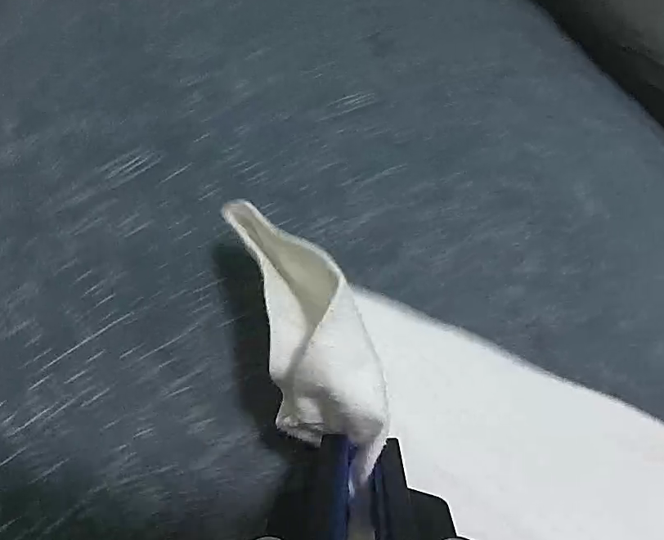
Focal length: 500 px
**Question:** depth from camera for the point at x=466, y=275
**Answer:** 0.225m.

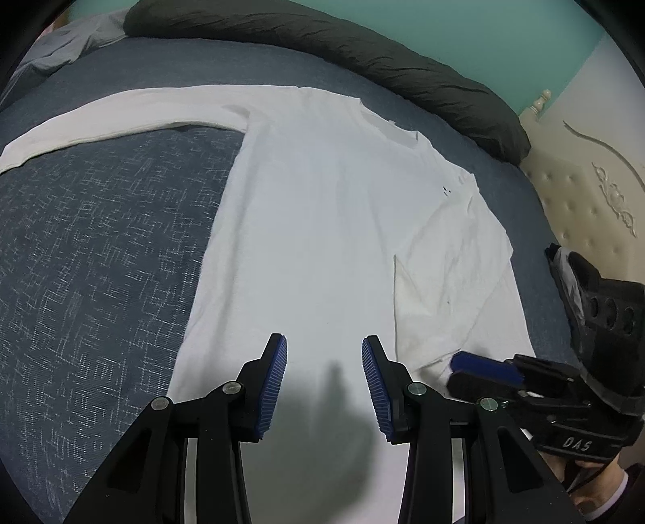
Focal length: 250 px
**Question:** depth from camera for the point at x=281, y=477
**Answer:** 0.128m.

